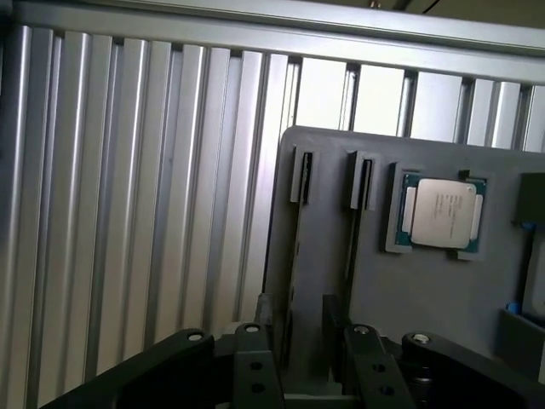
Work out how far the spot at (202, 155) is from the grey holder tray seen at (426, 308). 0.184m
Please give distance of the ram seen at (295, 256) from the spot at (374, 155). 0.081m
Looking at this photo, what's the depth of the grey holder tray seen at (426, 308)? 0.226m
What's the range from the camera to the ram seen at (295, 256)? 0.220m
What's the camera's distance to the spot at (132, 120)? 0.228m
